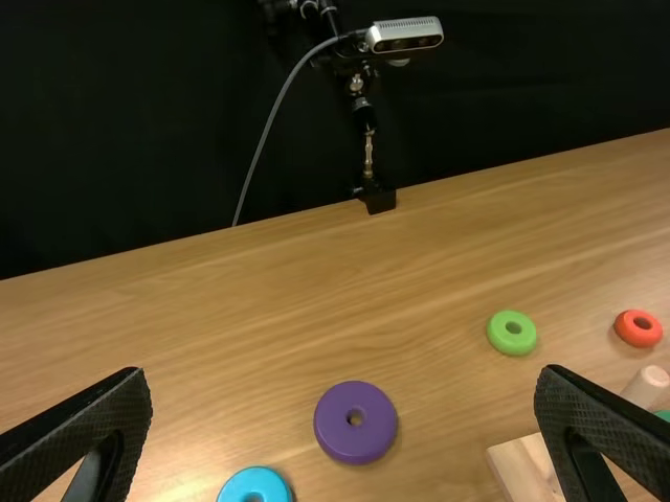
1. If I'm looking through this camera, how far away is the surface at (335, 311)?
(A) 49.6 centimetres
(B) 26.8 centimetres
A
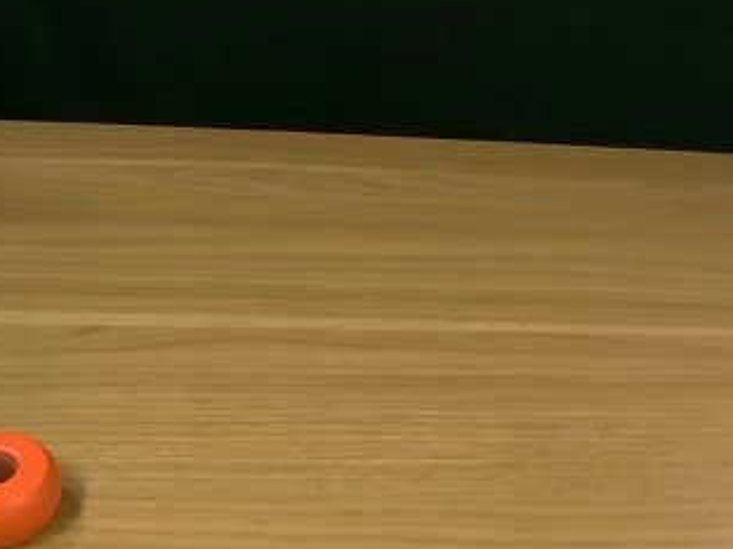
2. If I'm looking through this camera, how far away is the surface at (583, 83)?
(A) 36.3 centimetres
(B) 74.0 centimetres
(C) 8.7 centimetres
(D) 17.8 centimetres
B
